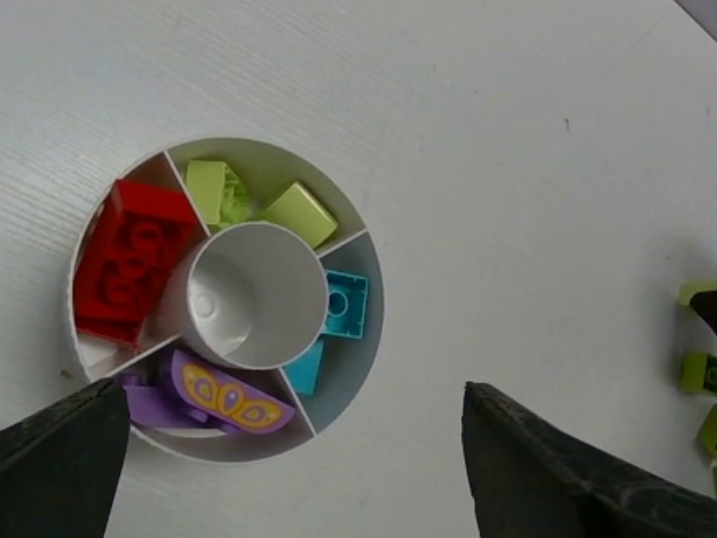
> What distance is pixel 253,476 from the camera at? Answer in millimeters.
377 millimeters
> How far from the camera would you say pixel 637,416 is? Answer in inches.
21.1 inches
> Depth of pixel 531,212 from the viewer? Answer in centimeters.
50.3 centimeters
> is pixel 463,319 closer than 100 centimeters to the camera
yep
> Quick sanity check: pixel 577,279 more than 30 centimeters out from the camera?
yep
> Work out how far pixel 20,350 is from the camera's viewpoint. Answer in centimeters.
32.5 centimeters
